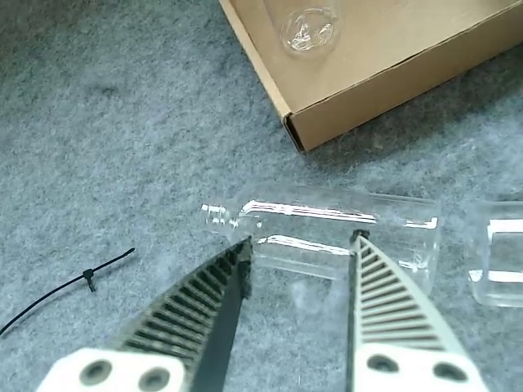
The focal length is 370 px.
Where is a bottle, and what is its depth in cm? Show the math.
Position in the image: (300, 228)
Edge pixels: (204, 214), (438, 247)
Size in pixels = √((438 - 204)² + (247 - 214)²) = 236 px
True size ≈ 12.6 cm
Depth = focal length × true size / size in pixels = 370 × 12.6 / 236 = 19.8 cm
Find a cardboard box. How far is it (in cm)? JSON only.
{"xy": [400, 48], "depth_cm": 21.1}
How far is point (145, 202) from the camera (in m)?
0.23
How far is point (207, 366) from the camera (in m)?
0.09
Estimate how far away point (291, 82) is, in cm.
22.6
